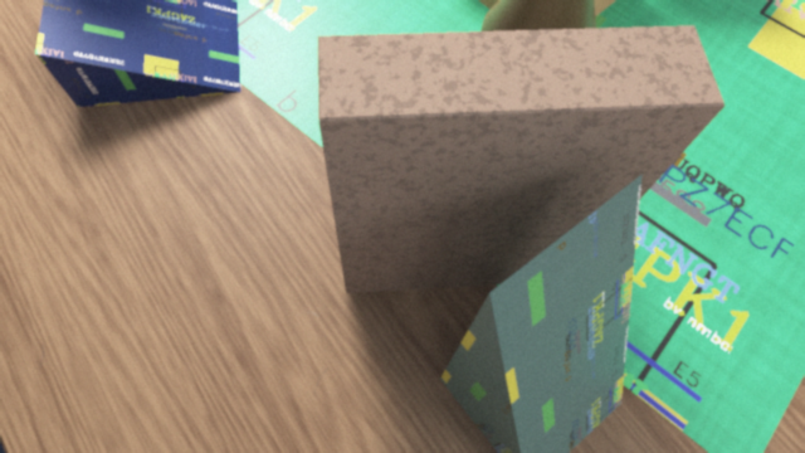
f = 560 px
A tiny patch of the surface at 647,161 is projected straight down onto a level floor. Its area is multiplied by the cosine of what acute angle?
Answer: 90 deg
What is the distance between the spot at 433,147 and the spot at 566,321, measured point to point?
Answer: 8.7 centimeters
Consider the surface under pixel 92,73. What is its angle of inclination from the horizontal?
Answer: 90 deg
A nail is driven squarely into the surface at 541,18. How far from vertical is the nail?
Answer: 67 deg
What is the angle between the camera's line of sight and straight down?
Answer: 25 deg
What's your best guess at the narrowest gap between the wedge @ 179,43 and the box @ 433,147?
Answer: 13.5 centimeters
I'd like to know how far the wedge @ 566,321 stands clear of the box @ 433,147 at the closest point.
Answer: 1.3 centimeters
